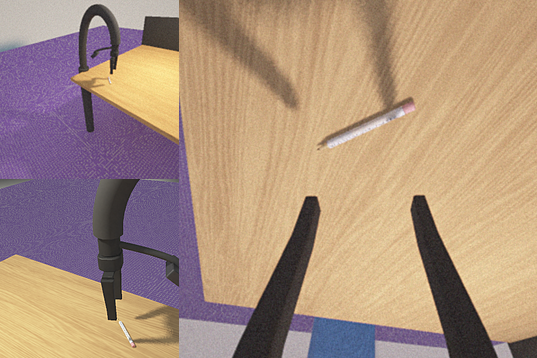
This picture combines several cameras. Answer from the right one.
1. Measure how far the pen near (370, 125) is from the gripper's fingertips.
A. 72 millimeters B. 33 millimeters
A
